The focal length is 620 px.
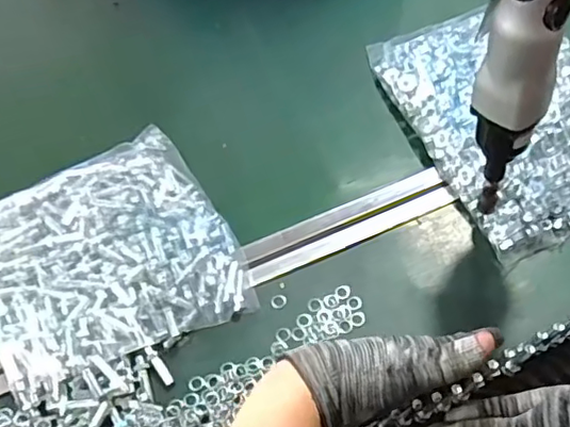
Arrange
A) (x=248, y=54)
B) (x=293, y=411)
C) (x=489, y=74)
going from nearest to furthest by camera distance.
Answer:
1. (x=293, y=411)
2. (x=489, y=74)
3. (x=248, y=54)

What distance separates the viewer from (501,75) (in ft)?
1.299

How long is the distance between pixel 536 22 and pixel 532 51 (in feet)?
0.066

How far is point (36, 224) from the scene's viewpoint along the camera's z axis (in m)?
0.577

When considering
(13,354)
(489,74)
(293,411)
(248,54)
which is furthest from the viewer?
(248,54)

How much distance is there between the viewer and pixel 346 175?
0.586 m

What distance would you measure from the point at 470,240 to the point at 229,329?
223mm

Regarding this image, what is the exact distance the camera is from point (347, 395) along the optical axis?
0.357 metres

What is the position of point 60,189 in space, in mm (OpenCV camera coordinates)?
(-194, -19, 591)

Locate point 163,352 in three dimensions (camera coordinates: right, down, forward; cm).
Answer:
(-9.7, 11.5, 51.7)

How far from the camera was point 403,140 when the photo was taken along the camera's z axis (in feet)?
1.994

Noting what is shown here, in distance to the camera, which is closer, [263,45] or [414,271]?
[414,271]

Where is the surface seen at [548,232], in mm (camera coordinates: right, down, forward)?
(233, 16, 520)

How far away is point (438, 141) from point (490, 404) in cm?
25.2

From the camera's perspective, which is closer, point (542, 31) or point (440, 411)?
point (542, 31)

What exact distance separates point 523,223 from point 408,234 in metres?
0.102

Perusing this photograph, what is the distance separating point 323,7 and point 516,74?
374 millimetres

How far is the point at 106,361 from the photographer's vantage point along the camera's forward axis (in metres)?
0.503

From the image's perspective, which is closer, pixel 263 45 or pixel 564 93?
pixel 564 93

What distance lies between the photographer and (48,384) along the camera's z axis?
0.504 meters

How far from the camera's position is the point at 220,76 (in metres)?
0.687

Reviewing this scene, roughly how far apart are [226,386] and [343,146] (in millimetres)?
256

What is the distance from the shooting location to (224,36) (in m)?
0.716
